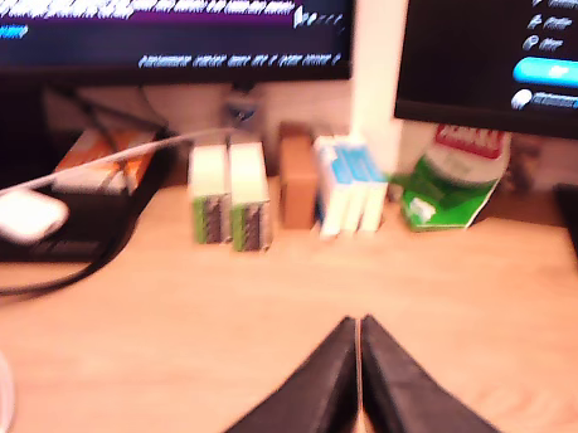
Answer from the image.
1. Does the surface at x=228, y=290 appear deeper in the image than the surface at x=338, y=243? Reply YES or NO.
NO
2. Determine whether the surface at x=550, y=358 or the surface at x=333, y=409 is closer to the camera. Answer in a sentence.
It's the surface at x=333, y=409.
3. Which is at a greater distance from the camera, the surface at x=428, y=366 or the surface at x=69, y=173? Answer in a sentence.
The surface at x=69, y=173 sits farther back.
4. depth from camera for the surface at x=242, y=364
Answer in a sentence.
It's roughly 40.9 centimeters from the lens.
